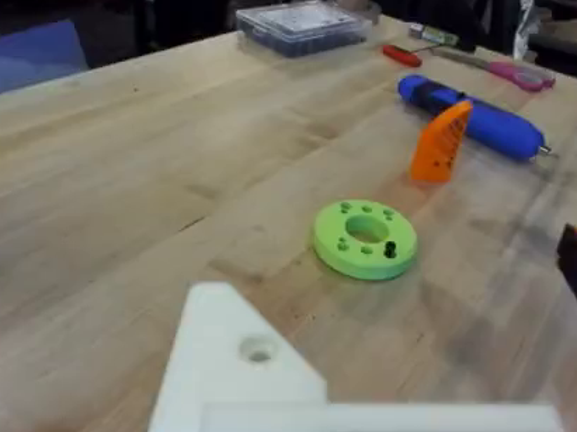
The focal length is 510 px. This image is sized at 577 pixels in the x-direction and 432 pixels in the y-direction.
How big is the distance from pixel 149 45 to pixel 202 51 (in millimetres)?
2333

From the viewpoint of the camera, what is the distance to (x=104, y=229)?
1.408 ft

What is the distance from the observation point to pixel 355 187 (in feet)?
1.695

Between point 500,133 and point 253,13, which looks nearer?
point 500,133

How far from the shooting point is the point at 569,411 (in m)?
0.325

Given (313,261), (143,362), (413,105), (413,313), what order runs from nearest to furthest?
(143,362) → (413,313) → (313,261) → (413,105)

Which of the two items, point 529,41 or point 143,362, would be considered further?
point 529,41

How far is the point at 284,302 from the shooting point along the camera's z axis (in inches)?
15.03

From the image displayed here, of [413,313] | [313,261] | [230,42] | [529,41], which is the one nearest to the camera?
[413,313]

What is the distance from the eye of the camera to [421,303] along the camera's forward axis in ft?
1.291

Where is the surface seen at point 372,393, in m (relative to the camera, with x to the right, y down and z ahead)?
(0.055, 0.115, 0.326)

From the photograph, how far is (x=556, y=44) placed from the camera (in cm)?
129.7

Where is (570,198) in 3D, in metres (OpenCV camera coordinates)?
(0.310, -0.019, 0.543)

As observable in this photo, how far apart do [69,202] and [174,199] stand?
87 mm

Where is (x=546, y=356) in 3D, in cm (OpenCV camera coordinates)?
(18.9, 10.3, 36.1)

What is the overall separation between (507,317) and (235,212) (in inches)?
9.70

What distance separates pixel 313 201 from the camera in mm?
491

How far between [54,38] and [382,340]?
61.42 inches

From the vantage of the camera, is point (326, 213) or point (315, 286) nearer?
point (315, 286)

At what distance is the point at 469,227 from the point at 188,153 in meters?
0.291

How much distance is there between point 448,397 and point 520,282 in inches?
5.82

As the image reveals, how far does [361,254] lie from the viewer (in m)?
0.409

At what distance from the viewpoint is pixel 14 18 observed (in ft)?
10.276
